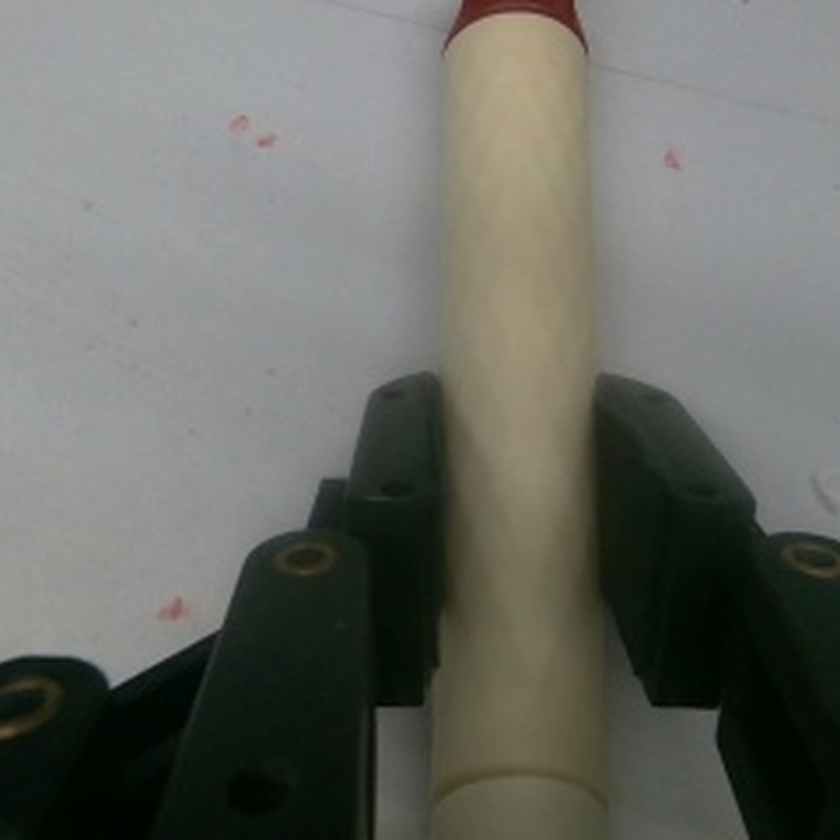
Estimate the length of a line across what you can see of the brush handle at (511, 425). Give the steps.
Actual size ≈ 1.7 cm
Edges: (446, 425), (589, 425)
Size in pixels = 589 - 446 = 143 px
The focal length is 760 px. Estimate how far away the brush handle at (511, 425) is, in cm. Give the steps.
Depth = focal length · actual size / size in pixels = 760 · 1.7 / 143 = 9.0 cm
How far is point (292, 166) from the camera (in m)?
0.131
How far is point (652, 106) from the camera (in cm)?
13.7
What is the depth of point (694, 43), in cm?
14.3
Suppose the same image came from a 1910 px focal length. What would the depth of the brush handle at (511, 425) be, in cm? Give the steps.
Depth = focal length · actual size / size in pixels = 1910 · 1.7 / 143 = 22.7 cm
